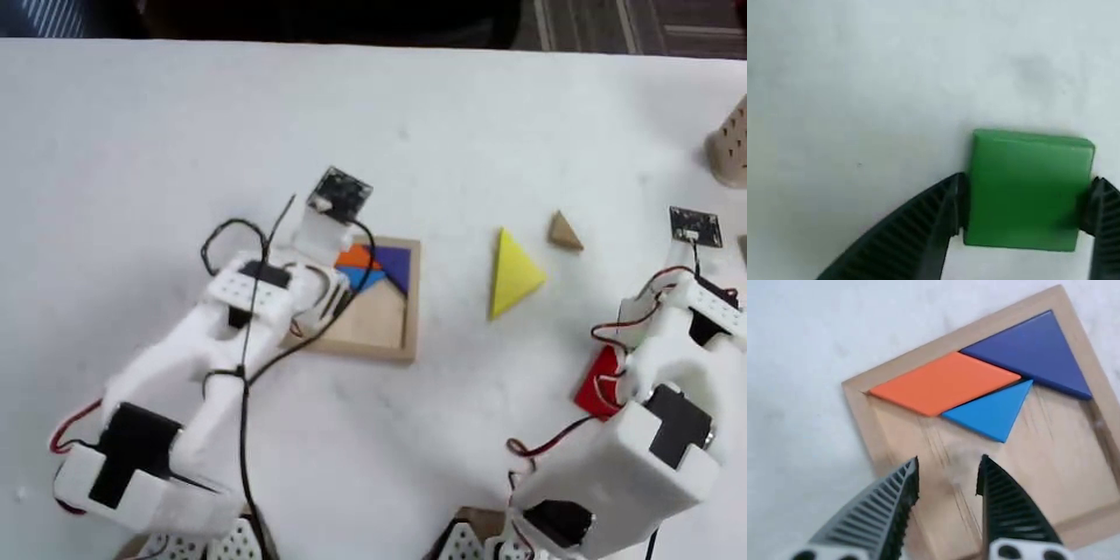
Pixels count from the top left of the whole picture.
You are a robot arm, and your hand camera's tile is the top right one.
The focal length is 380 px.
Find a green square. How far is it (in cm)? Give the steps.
Position in the image: (1027, 190)
Opposite edges: (968, 186), (1091, 195)
Span in the image = sqrt((1091 - 968)**2 + (195 - 186)**2) = 123 px
Real span ~ 3.6 cm
Depth = focal length * real span / span in the image = 380 * 3.6 / 123 = 11.1 cm
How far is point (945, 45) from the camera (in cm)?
10.0
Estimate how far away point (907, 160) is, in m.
0.11
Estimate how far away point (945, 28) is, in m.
0.10
